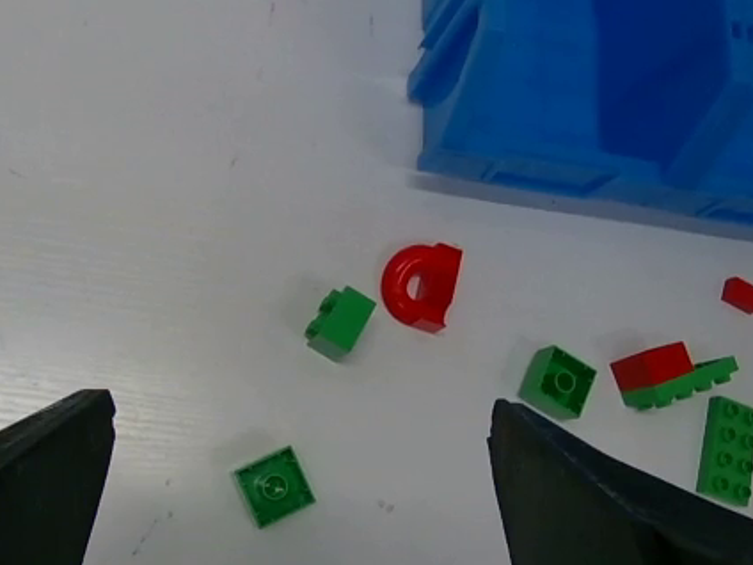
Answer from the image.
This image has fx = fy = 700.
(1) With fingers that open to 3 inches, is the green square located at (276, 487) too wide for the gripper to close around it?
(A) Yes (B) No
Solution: B
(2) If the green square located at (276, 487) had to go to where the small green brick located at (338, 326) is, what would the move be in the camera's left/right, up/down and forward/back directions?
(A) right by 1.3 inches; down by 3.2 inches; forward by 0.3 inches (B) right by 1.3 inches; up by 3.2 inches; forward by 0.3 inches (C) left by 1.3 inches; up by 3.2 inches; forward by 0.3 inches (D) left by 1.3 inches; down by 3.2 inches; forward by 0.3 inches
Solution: B
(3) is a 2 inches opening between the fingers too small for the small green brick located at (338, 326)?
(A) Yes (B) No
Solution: B
